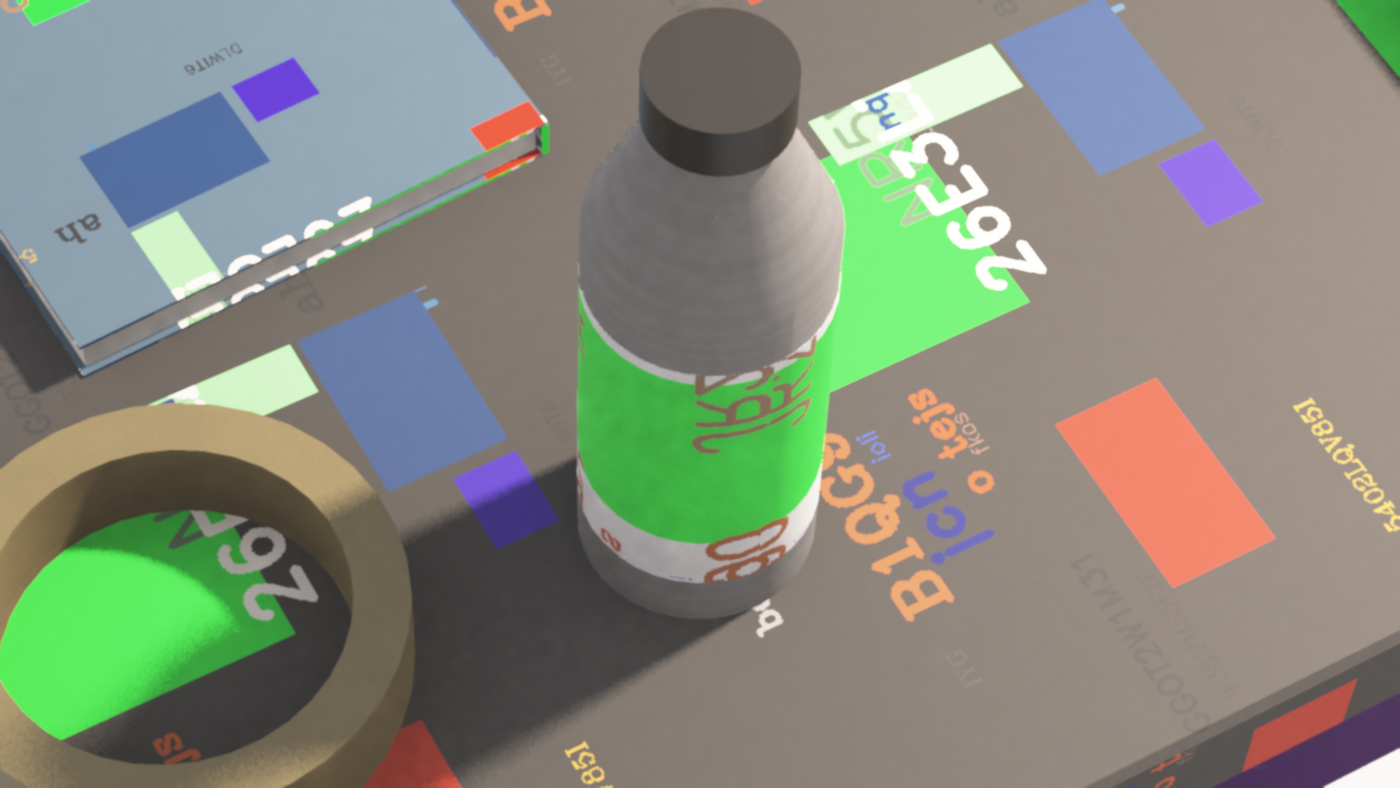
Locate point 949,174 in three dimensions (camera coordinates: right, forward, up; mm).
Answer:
(58, 911, 51)

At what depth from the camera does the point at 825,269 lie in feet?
2.492

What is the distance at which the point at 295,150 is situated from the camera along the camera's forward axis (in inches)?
35.23

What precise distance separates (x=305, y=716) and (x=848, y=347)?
0.161 metres

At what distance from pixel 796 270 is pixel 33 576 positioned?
0.638 ft

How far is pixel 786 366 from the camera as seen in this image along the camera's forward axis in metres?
0.772

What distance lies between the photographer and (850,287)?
2.928ft

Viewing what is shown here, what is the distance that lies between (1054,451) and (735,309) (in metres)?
0.141

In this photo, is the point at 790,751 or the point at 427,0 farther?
the point at 427,0

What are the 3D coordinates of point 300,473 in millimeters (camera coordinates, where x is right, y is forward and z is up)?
(-85, 832, -17)

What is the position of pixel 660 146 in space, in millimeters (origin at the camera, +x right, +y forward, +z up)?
(-7, 731, 46)

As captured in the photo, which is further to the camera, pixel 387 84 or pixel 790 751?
pixel 387 84

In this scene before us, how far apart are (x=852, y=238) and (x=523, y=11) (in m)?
0.101

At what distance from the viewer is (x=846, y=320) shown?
88.7 cm

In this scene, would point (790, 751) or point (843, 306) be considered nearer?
point (790, 751)

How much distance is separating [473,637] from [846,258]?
13.0 centimetres

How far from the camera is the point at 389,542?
82.3 cm

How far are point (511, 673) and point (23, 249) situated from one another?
0.150m

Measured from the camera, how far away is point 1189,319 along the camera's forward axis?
0.890 m

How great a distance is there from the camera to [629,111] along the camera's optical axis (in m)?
0.919

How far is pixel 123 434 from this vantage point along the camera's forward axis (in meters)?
0.836
